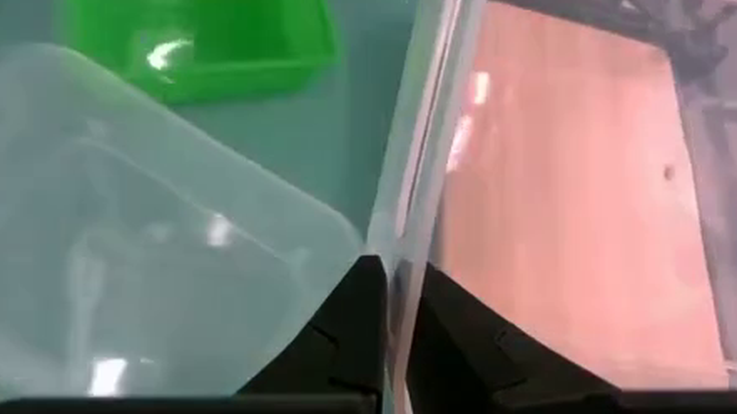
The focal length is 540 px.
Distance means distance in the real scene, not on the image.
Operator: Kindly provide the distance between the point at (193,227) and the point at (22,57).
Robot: about 14.9 cm
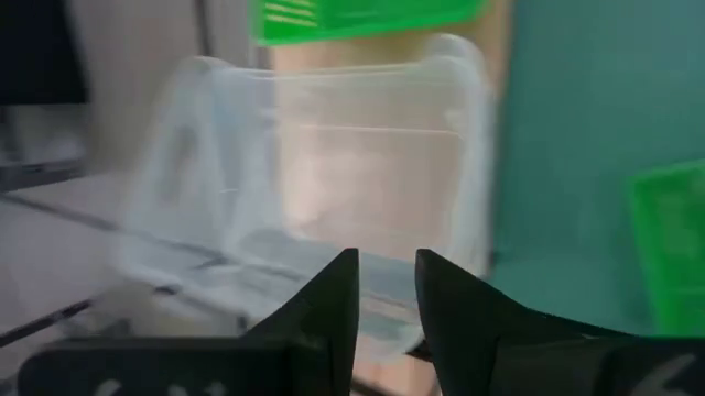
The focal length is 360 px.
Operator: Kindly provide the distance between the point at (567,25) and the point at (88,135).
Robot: about 262.9 cm
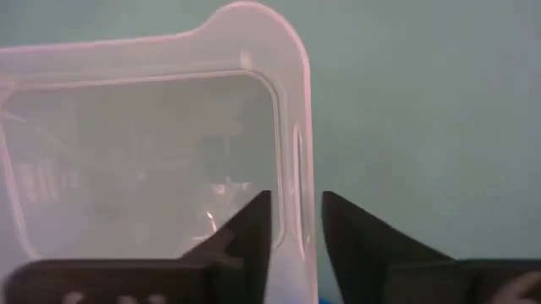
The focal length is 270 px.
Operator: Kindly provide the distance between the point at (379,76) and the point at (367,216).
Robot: about 11.9 cm
